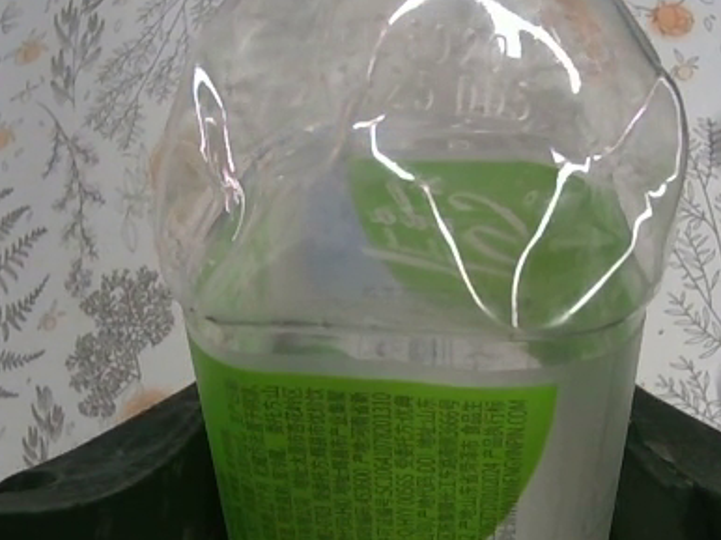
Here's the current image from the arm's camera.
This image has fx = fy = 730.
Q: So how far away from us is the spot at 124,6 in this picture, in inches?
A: 18.1
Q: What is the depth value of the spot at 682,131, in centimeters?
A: 33.8
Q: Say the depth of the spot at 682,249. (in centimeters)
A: 33.8
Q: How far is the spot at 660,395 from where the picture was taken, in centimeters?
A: 33.0
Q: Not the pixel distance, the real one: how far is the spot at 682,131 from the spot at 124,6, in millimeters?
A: 338
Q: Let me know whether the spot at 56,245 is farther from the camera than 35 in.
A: No
